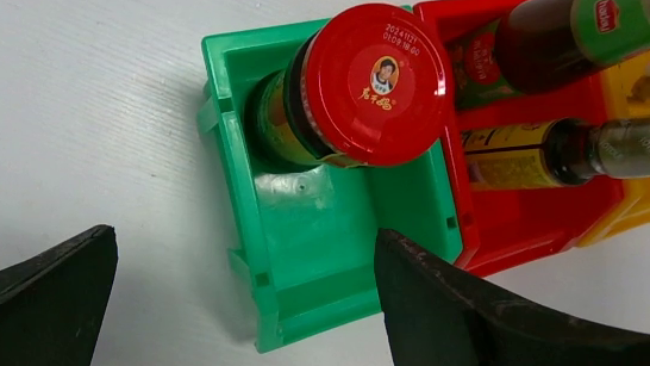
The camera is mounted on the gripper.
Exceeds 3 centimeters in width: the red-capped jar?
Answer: Yes
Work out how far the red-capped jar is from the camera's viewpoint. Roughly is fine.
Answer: 18 centimeters
